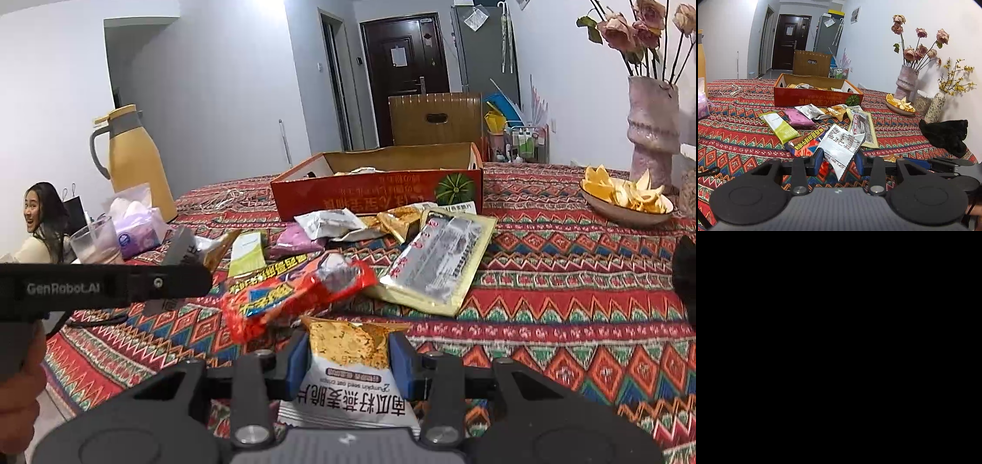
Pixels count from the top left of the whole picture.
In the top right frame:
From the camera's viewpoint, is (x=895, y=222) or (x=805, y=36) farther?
(x=805, y=36)

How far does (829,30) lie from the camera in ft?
8.397

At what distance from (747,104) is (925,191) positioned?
0.512 m

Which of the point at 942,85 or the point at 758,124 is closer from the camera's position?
the point at 758,124

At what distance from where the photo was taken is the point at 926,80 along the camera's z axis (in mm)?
710

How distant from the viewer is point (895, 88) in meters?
1.056

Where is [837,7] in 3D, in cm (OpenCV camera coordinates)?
(-3.8, -305.1, 273.3)

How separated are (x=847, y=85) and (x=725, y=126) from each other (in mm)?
539

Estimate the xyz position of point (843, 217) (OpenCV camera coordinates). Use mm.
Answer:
(2, 39, 41)

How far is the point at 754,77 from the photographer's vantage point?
8.823 ft

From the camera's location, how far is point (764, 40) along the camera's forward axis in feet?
9.431

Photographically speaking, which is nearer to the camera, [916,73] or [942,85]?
[942,85]

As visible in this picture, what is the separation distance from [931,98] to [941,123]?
0.220 m

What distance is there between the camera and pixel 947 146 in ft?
1.216

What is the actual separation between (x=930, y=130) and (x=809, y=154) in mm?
458

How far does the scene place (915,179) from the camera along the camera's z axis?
63 millimetres

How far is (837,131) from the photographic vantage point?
152mm
